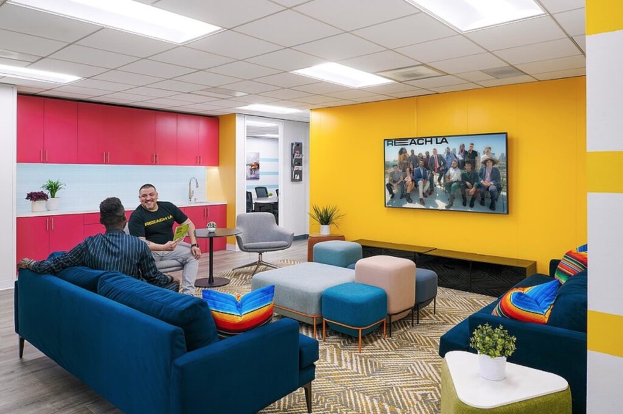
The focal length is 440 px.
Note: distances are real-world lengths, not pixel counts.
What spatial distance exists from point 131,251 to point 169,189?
5847 millimetres

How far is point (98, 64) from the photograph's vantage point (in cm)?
486

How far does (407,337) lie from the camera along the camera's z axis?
4246mm

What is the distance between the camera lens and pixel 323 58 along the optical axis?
15.3 feet

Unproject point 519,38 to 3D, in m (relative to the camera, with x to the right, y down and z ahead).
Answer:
(1.87, -1.52, 4.00)

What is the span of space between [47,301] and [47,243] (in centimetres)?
407

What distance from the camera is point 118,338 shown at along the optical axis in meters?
2.42

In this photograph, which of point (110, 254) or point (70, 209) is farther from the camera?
point (70, 209)

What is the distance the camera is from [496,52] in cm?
445

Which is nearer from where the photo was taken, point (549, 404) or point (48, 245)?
point (549, 404)

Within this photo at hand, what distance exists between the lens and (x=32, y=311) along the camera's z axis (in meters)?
3.42

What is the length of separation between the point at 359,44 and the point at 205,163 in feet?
18.4

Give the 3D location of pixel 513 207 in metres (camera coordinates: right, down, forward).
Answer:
(2.73, 0.00, 6.00)

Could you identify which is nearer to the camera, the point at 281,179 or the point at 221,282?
the point at 221,282

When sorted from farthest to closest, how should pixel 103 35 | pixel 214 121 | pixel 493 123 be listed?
1. pixel 214 121
2. pixel 493 123
3. pixel 103 35

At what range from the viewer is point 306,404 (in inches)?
118

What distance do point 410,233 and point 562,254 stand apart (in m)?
2.14

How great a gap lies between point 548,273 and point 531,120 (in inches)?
79.5

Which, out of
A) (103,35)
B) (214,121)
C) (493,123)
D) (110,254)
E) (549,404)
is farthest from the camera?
(214,121)

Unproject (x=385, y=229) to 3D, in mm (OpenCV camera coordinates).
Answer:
(1222, 367, 7328)

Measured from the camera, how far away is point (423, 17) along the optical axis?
3494 millimetres

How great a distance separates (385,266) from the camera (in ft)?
13.9

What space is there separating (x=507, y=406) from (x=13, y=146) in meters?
6.78
